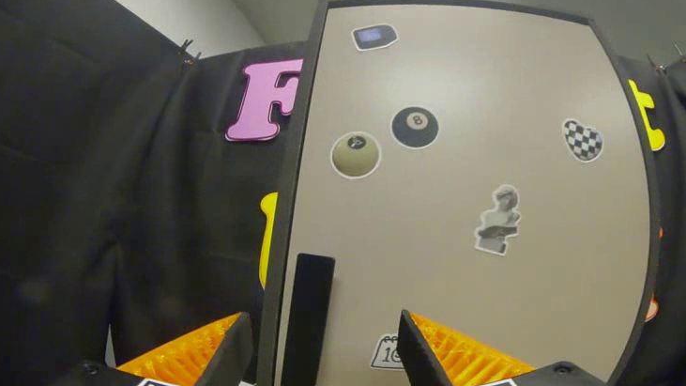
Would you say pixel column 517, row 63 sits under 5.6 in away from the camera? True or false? false
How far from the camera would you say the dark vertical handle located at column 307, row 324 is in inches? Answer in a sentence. Looking through the camera, the dark vertical handle located at column 307, row 324 is about 8.8 in away.
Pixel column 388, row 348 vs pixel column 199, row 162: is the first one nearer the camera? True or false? true
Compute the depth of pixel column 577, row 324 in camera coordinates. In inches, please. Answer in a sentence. The camera depth at pixel column 577, row 324 is 7.0 in.
